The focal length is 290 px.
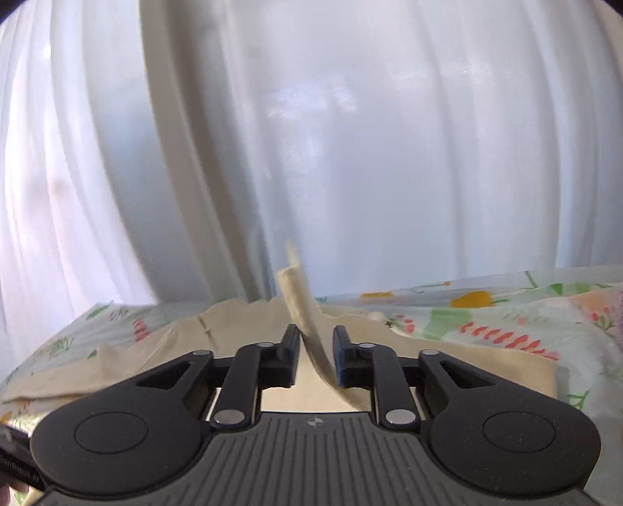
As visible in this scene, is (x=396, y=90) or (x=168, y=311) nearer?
(x=396, y=90)

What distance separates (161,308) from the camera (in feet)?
1.878

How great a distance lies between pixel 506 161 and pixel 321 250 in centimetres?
33.3

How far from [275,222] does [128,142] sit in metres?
0.346

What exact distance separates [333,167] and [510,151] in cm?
27.0

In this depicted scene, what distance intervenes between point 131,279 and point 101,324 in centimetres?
14.2

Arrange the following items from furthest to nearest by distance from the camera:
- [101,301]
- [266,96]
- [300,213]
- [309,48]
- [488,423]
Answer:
[101,301]
[300,213]
[266,96]
[309,48]
[488,423]

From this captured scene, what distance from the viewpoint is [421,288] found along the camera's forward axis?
46.9cm

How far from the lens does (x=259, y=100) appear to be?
1.283ft

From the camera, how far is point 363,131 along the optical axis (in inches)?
15.09

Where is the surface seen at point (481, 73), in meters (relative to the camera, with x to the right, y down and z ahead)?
(0.236, -0.264, 0.291)

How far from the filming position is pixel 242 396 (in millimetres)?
64

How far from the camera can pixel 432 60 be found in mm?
307

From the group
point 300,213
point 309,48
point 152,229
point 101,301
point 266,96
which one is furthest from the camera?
point 101,301

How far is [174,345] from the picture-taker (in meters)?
0.424

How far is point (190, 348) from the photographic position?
414 millimetres

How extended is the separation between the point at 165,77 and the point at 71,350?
61.0cm

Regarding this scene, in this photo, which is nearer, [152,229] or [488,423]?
[488,423]

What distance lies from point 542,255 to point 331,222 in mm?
364

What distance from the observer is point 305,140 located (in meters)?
0.408

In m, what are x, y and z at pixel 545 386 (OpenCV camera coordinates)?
(0.227, 0.121, 0.196)

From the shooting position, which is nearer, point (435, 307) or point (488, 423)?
point (488, 423)

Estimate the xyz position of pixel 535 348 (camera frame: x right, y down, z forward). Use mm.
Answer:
(243, 94, 238)
